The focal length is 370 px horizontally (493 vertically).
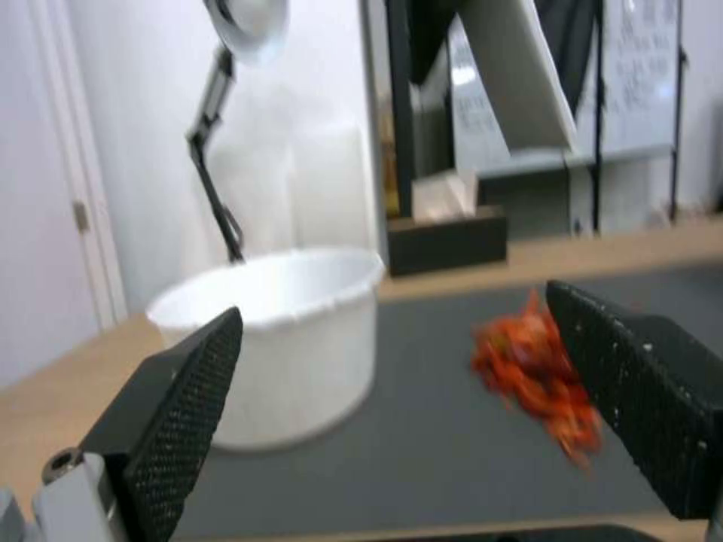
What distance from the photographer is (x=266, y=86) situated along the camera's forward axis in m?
0.837

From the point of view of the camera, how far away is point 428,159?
9.370ft

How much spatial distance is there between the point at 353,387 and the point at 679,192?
309.7 cm

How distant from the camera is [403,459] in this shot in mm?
280

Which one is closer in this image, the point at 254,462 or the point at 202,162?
the point at 254,462

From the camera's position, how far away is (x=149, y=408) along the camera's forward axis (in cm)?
7.2

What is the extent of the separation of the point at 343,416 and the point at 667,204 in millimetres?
3078

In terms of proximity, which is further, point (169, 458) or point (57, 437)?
point (57, 437)

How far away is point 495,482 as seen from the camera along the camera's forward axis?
25.1 cm

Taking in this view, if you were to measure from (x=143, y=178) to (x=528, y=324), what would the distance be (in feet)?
3.041

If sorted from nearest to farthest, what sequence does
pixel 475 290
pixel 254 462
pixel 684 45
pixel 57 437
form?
pixel 254 462
pixel 57 437
pixel 475 290
pixel 684 45

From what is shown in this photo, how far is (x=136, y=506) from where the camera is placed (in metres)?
0.064

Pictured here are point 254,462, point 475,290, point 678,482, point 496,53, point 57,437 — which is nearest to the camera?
point 678,482

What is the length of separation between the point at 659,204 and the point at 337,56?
106.94 inches

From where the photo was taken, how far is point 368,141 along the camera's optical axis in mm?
828

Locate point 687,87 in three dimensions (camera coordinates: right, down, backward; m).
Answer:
(2.081, -0.888, -2.358)

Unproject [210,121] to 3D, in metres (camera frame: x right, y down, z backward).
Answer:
(-0.320, -0.236, -0.767)

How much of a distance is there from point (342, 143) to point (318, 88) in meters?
0.122

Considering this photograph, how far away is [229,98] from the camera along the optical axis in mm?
852

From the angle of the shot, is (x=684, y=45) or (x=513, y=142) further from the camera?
(x=684, y=45)

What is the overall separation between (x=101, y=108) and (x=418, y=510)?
1027 millimetres

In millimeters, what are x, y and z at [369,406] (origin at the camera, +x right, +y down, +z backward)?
(6, 95, -346)

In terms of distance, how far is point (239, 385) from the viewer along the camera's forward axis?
285mm
